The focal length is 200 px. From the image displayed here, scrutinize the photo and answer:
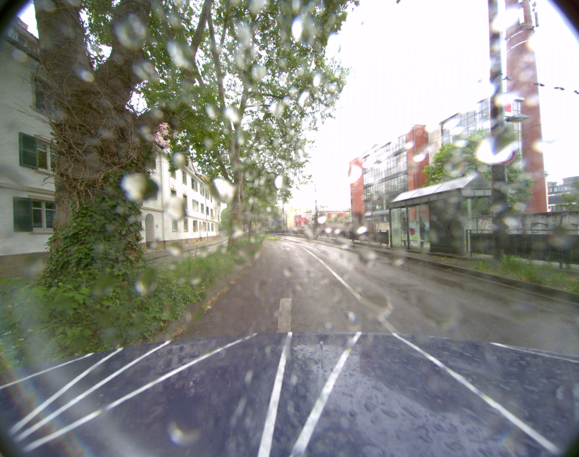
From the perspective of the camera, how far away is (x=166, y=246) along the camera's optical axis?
20.1m

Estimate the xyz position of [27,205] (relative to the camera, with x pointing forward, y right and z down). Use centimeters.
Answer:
(923, -1195, -115)

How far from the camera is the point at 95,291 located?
9.05 ft

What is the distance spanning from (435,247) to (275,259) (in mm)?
7575

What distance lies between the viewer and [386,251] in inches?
465

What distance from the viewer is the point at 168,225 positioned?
20.8 metres

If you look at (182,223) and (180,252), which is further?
(182,223)

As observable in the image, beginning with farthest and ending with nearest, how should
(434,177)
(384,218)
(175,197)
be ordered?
(384,218)
(434,177)
(175,197)

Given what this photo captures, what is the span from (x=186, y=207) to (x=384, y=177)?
3537 cm

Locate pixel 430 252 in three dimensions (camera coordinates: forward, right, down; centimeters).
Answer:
(907, 625, 97)

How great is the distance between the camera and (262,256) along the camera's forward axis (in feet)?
41.6

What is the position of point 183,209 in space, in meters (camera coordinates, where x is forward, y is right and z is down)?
(24.54, -12.98, -2.54)

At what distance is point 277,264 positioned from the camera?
9448 mm

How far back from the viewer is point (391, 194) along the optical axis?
3769cm

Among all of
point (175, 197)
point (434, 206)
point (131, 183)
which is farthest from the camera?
point (175, 197)

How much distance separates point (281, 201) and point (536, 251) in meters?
16.2

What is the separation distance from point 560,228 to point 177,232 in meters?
29.9

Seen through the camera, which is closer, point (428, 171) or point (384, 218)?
point (428, 171)

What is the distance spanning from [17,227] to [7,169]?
251 centimetres

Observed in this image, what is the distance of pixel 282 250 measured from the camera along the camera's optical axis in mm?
15375

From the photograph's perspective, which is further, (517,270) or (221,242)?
(221,242)

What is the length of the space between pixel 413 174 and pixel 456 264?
3123 centimetres

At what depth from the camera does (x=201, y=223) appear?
32.3 metres
